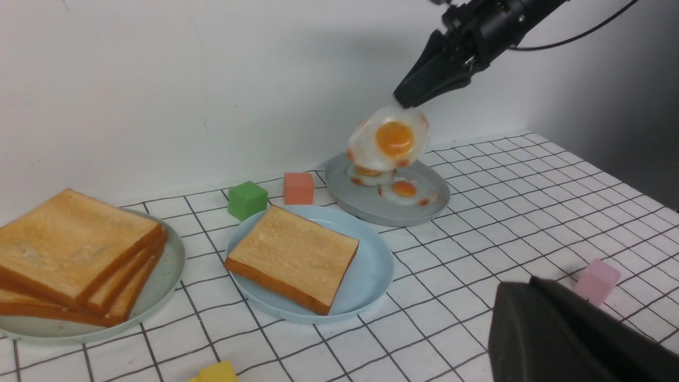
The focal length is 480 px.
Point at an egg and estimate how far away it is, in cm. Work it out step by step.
Position in the image: (390, 138)
Edge pixels: (388, 106), (388, 170)
Span in the image = 170 − 106 = 64 px
True span ≈ 7.0 cm
Distance = focal length × true span / span in the image = 480 × 7.0 / 64 = 52.5 cm
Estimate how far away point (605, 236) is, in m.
0.738
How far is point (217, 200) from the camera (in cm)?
64.5
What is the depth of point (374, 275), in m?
0.570
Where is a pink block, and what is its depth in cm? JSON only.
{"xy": [600, 277], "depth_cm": 57.6}
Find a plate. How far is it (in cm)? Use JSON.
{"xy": [368, 277], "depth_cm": 56.7}
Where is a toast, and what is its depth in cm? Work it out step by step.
Position in the image: (293, 256)
Edge pixels: (246, 235), (342, 279)
Span in the image = √((342 − 246)² + (279 − 235)²) = 106 px
True span ≈ 11.6 cm
Distance = focal length × true span / span in the image = 480 × 11.6 / 106 = 52.5 cm
